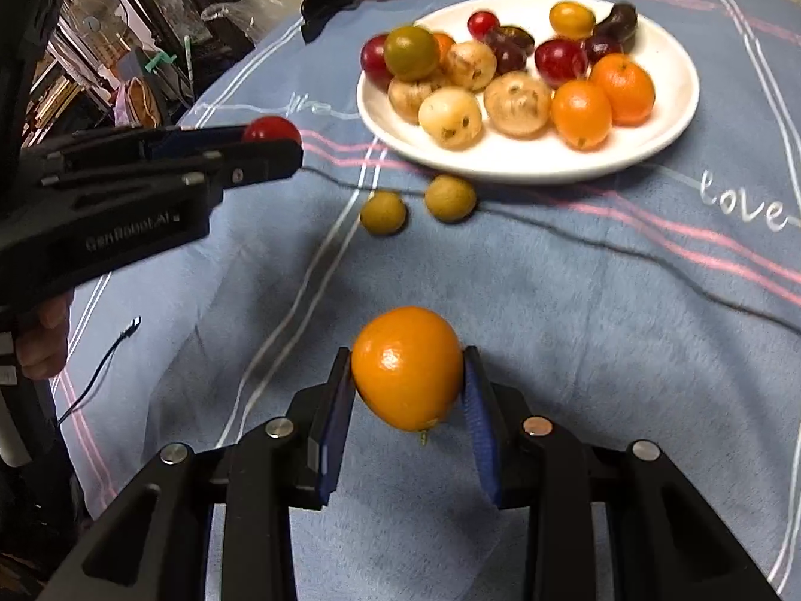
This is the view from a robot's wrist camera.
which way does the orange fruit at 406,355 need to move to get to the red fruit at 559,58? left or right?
right
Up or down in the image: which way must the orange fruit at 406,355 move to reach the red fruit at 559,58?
up
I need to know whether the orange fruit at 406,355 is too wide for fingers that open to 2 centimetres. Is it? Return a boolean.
true
